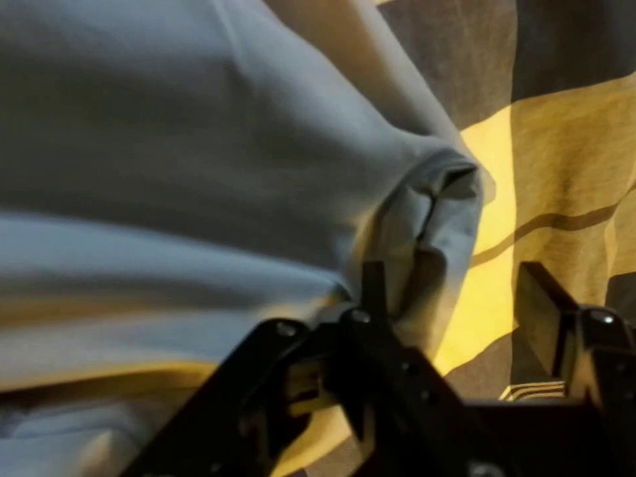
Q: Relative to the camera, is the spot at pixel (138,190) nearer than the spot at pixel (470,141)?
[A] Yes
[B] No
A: [A]
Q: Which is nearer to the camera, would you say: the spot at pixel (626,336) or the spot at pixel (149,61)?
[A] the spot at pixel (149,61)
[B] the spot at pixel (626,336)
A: [B]
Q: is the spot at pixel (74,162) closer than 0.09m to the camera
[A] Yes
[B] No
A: [B]
